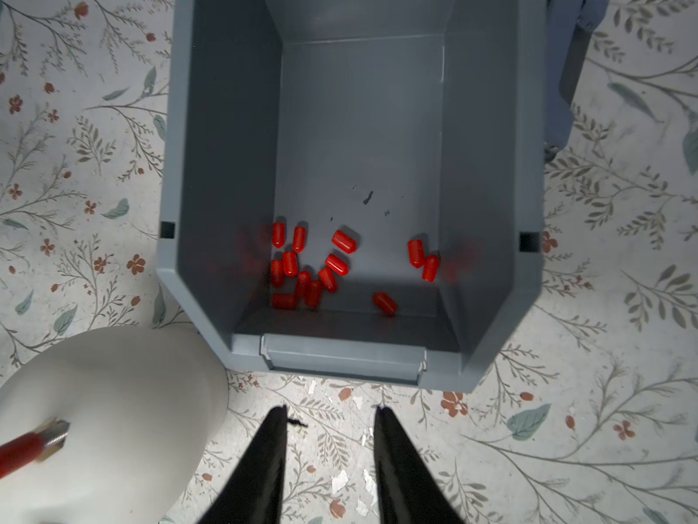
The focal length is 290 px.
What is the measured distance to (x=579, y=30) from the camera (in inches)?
8.13

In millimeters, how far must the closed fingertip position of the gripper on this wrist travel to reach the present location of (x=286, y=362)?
89

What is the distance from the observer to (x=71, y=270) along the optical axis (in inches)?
9.76

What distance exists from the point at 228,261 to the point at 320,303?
0.268 ft

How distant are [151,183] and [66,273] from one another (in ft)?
0.358

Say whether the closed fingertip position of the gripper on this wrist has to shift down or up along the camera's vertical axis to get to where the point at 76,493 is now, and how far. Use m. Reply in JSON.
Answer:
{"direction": "down", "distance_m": 0.043}

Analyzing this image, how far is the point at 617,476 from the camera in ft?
0.688

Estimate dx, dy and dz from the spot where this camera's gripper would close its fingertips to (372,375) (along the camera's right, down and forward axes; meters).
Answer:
(0.018, 0.014, 0.082)

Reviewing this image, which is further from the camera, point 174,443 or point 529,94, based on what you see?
point 174,443

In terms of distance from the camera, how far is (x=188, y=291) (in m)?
0.128

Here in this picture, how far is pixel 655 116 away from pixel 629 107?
17 millimetres

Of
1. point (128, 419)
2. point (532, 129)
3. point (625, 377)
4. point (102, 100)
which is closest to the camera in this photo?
point (532, 129)

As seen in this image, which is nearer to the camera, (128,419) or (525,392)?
(128,419)

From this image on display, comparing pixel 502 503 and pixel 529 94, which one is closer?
pixel 529 94

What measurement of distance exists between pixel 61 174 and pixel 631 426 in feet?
1.596

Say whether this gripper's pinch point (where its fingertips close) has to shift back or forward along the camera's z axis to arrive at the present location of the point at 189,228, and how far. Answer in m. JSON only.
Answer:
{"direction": "forward", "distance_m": 0.031}

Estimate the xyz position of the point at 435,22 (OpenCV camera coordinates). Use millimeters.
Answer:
(64, -168, 222)

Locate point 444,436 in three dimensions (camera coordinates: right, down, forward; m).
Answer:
(0.069, 0.118, 0.219)

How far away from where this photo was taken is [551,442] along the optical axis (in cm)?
21.3

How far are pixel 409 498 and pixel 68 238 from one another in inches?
13.00

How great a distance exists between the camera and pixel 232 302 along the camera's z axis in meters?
0.169

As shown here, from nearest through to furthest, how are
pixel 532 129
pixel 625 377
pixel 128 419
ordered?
pixel 532 129 → pixel 128 419 → pixel 625 377

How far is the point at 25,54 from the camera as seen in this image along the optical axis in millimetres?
259

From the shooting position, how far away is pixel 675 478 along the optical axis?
0.207m

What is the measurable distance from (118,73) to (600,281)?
16.54 inches

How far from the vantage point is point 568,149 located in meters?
0.218

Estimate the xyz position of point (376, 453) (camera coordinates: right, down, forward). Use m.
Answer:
(0.008, 0.058, 0.097)
